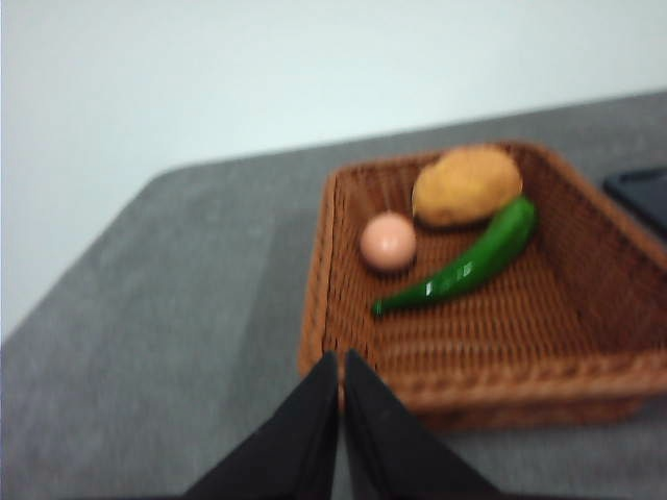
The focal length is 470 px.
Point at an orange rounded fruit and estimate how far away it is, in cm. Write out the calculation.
Pixel: (466, 184)
Edge pixels: (413, 193), (521, 177)
Span in the image = sqrt((521 - 413)**2 + (193 - 177)**2) = 109 px
Physical span ~ 8.9 cm
Distance from the camera = focal length * physical span / span in the image = 470 * 8.9 / 109 = 38.4 cm
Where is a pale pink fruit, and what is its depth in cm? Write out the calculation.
Pixel: (388, 243)
Edge pixels: (359, 243), (416, 243)
Span in the image = 416 - 359 = 57 px
Physical span ~ 4.3 cm
Distance from the camera = focal length * physical span / span in the image = 470 * 4.3 / 57 = 35.5 cm
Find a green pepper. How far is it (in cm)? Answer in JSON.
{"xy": [469, 264], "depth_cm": 32.5}
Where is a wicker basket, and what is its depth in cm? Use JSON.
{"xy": [500, 314], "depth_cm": 31.5}
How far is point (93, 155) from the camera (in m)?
0.709
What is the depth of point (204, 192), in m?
0.632
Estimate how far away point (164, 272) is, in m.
0.453
